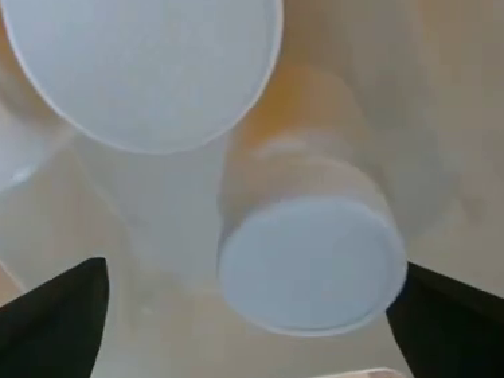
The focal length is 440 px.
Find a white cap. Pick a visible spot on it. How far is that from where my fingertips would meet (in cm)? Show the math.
Where the fingertips would meet: at (251, 275), depth ≈ 10.9 cm
White cap: at (144, 32), depth ≈ 7.0 cm
Forward = object depth - fingertip depth = 7.0 - 10.9 = -3.9 cm
Right of the fingertips ≈ -2.1 cm
Down from the fingertips ≈ -4.6 cm
Straight-line distance = sqrt(forward^2 + right^2 + down^2) = sqrt((-3.9)^2 + (-2.1)^2 + (-4.6)^2) = 6.4 cm
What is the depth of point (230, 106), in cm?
7.5
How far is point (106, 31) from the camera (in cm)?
7.0
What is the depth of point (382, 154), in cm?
14.9
